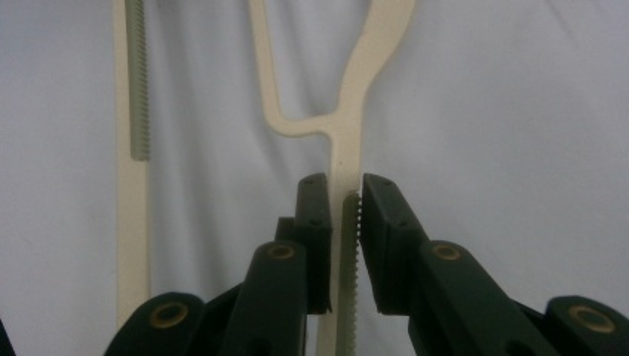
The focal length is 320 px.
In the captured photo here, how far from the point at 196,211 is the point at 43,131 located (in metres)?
0.082

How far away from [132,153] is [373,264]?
78 mm

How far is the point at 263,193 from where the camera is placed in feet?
0.459

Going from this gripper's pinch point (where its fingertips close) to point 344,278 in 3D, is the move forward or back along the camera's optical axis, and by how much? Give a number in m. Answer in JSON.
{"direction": "back", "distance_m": 0.025}

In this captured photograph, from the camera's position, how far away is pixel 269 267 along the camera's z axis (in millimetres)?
64

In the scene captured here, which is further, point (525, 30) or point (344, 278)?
point (525, 30)

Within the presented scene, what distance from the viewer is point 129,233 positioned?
95 millimetres

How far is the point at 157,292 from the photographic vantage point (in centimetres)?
13.8

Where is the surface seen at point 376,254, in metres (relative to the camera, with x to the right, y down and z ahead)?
(0.016, 0.019, 0.079)

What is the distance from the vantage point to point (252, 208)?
13.9 cm

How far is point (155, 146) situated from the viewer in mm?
144

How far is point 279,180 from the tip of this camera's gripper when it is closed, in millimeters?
37

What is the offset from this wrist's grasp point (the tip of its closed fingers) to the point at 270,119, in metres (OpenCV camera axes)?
(-0.027, -0.033, 0.023)

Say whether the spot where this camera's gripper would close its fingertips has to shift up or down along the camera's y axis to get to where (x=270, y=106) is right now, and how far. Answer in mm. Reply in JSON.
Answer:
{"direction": "up", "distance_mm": 39}

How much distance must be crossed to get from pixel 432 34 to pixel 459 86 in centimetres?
2.6

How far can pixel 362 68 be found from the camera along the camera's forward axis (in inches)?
3.75

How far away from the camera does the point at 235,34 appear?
14.8 cm

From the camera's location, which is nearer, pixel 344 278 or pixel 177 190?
pixel 344 278

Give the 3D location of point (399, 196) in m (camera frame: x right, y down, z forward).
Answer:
(0.023, 0.005, 0.086)

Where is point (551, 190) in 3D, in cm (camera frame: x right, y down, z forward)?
(10.1, 0.5, 13.5)

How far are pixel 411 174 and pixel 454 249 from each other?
0.230 feet

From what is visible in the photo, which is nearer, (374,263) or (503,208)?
(374,263)

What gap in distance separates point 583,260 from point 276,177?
13.2 cm

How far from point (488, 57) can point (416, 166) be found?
2.36 inches

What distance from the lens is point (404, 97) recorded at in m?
0.141
